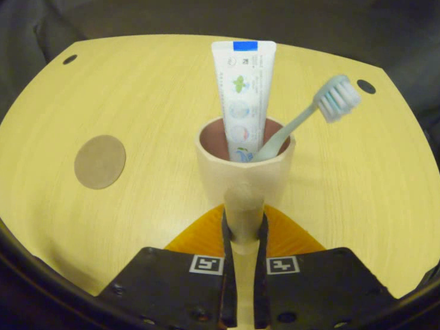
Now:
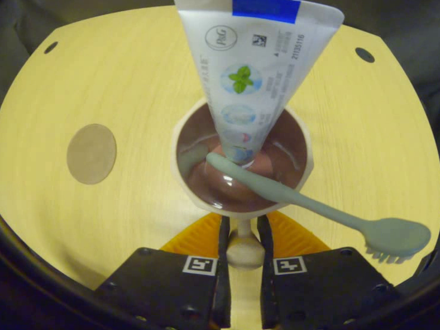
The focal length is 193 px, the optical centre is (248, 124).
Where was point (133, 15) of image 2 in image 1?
[151, 41]
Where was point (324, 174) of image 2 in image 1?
[323, 196]
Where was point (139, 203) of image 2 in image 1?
[140, 212]
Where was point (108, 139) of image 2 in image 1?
[118, 150]
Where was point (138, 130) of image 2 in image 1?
[149, 145]
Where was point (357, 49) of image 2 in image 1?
[358, 81]
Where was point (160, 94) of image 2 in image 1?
[173, 115]
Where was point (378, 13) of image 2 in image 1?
[379, 44]
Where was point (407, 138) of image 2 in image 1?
[408, 162]
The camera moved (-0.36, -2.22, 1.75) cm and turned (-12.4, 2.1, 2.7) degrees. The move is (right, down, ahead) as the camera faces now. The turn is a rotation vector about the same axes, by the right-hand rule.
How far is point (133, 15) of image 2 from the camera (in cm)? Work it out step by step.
Match in image 1: (151, 41)
Lens distortion: too large to triangulate
Depth by eye ≈ 34.6 cm
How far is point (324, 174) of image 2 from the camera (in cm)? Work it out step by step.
Match in image 1: (323, 196)
Lens distortion: too large to triangulate
Depth by eye ≈ 23.7 cm
